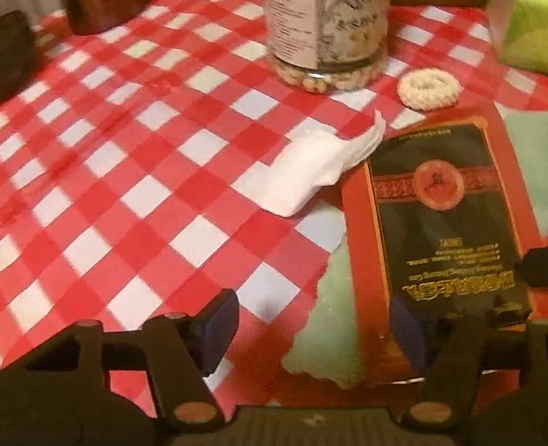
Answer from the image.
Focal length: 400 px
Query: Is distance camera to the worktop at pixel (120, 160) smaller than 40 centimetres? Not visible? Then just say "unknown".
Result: Yes.
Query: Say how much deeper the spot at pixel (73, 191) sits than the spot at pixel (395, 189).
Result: 6.2 centimetres.
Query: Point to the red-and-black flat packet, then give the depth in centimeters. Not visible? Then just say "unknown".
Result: (438, 225), 20.0 centimetres
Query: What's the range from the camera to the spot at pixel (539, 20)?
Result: 24.6 centimetres.
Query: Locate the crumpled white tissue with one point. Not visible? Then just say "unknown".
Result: (314, 171)
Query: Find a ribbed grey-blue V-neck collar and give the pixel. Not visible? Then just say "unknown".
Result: unknown
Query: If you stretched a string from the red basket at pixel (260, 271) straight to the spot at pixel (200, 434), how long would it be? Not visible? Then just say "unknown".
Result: unknown
